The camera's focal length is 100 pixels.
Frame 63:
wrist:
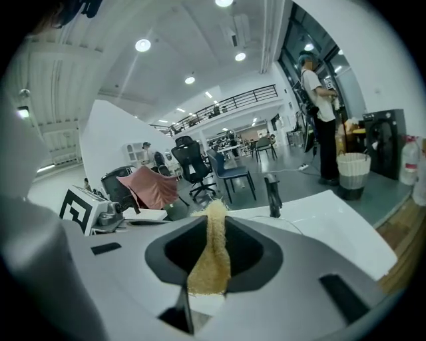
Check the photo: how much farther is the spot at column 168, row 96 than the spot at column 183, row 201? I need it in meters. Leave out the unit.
2.71

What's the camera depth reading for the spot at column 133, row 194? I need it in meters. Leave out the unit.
1.05

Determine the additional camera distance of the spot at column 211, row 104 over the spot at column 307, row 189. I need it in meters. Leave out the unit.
4.13

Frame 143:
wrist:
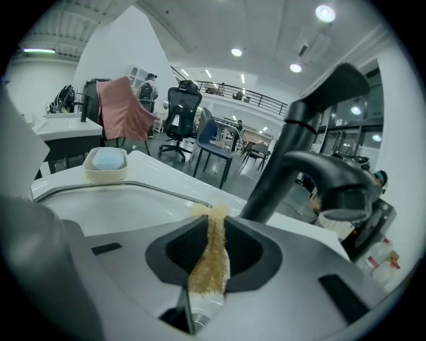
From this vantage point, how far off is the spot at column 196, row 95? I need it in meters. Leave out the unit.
1.13

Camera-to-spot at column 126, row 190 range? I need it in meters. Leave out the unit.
0.11

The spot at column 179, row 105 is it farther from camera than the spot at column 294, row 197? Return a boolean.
False

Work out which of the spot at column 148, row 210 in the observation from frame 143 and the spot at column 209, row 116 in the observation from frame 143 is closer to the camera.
spot at column 148, row 210 in the observation from frame 143

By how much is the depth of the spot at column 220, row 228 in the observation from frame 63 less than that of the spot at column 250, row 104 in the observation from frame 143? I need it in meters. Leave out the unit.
4.27

